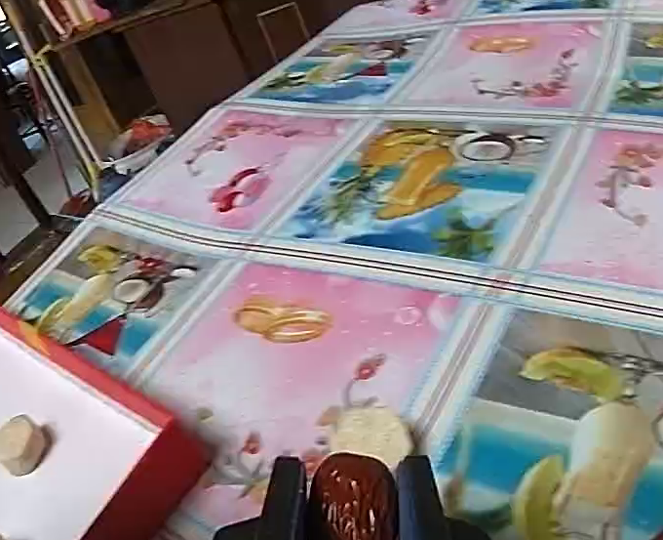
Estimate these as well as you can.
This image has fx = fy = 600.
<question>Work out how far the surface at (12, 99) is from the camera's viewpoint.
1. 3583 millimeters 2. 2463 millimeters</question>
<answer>1</answer>
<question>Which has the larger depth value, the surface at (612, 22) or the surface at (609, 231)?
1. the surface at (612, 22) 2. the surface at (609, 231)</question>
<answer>1</answer>
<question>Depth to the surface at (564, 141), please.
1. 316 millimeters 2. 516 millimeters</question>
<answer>1</answer>
